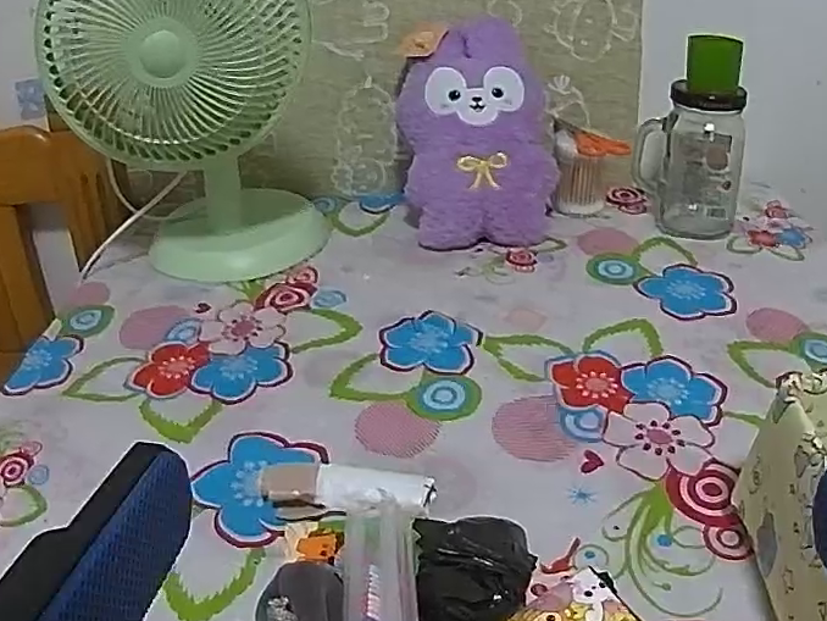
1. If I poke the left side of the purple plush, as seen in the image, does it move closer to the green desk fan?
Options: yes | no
no
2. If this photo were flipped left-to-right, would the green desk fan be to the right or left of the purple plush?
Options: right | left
right
